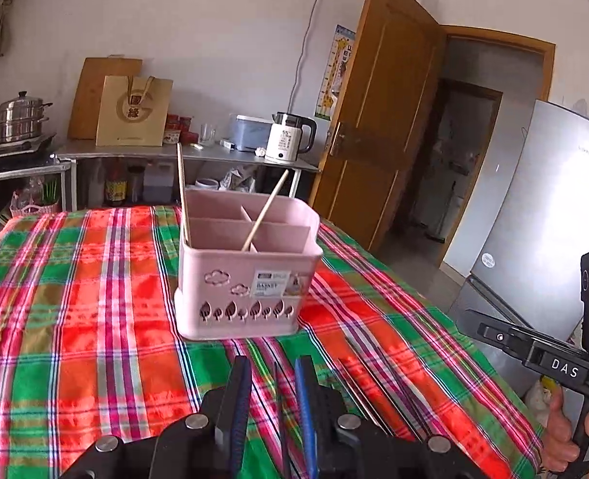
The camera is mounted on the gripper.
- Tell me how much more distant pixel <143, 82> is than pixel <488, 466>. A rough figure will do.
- 825 mm
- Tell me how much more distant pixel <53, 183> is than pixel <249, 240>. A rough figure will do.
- 583 mm
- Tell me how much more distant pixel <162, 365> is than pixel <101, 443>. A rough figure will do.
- 198 mm
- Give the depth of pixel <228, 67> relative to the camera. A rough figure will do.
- 1435 mm
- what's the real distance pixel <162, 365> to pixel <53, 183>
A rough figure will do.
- 1127 mm
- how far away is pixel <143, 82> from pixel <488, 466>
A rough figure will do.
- 1527 mm
